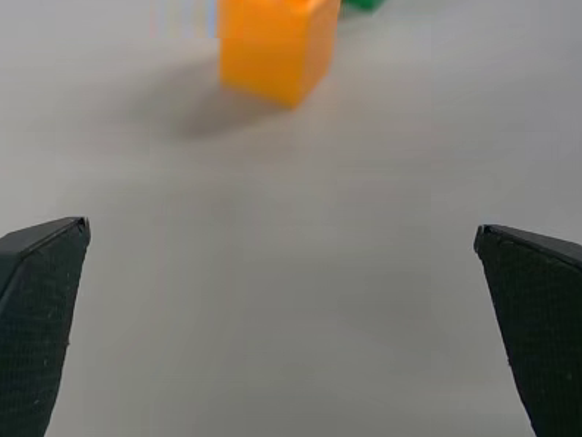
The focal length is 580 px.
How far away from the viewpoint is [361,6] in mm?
248

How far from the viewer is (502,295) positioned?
96 millimetres

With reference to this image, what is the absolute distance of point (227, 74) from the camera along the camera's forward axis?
0.666 feet

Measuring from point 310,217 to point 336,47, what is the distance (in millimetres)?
92

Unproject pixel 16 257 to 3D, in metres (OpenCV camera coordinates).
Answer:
(-0.035, 0.005, 0.072)

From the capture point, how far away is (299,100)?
0.645 ft

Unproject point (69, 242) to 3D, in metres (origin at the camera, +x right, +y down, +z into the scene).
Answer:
(-0.035, 0.004, 0.090)

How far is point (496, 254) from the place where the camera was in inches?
3.90

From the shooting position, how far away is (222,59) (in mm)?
201

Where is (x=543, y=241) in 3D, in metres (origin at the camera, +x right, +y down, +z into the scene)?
(0.039, 0.003, 0.093)

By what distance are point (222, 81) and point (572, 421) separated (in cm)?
15.8

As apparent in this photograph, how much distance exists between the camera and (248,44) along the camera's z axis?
0.194 m

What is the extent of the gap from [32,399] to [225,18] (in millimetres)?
152

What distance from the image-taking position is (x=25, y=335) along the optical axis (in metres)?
0.069

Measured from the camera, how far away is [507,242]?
96mm

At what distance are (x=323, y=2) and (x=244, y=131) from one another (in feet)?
0.162
